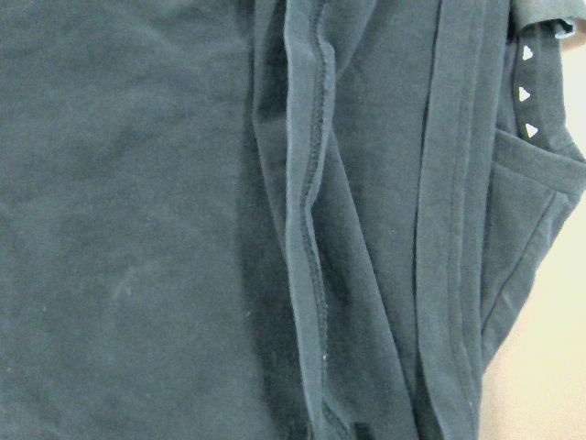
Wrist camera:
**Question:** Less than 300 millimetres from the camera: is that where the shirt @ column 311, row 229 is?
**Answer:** yes

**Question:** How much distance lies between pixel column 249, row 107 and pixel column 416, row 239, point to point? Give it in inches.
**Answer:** The distance separating pixel column 249, row 107 and pixel column 416, row 239 is roughly 3.9 inches.

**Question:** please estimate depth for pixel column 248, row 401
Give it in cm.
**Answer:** In this image, the depth of pixel column 248, row 401 is roughly 17.9 centimetres.

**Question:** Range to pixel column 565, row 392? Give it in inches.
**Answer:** In camera coordinates, pixel column 565, row 392 has a depth of 7.9 inches.

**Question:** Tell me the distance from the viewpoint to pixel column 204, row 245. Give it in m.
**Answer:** Measured from the camera, pixel column 204, row 245 is 0.186 metres away.

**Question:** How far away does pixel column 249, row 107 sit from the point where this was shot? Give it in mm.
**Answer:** Pixel column 249, row 107 lies at roughly 195 millimetres from the camera.

